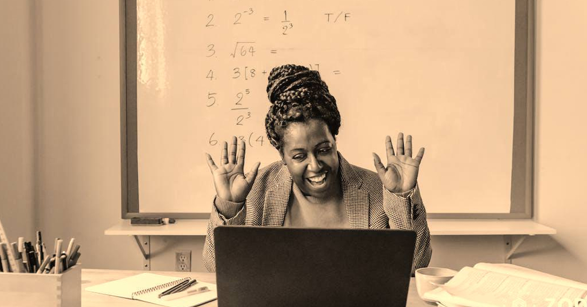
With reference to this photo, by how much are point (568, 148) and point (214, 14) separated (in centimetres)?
160

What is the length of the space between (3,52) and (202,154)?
886 mm

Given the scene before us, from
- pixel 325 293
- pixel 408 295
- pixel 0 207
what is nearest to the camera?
pixel 325 293

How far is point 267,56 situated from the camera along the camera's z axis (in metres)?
2.59

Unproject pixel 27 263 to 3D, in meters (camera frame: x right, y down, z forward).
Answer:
(-0.47, 0.19, 1.07)

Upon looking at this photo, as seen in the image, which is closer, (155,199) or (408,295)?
(408,295)

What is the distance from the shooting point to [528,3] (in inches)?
101

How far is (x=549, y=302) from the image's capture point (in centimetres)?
101

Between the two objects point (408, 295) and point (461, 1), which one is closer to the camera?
point (408, 295)

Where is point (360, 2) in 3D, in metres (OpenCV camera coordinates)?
(0.28, -0.64, 2.59)

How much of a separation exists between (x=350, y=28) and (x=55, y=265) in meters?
1.82

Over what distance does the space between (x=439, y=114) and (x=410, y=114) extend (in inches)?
4.8

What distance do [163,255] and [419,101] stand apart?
1293 millimetres

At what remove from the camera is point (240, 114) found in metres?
2.61

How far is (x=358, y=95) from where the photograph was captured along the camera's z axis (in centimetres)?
259

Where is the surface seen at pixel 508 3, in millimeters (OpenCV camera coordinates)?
(910, -634, 2579)

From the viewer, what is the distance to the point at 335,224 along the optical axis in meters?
1.82

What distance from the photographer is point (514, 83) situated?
8.47 ft

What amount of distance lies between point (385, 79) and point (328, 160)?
94 cm

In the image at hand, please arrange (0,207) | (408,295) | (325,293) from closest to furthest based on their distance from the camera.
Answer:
(325,293), (408,295), (0,207)

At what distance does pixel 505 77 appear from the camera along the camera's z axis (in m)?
2.58

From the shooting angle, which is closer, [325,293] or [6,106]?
[325,293]

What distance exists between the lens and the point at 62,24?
262 centimetres
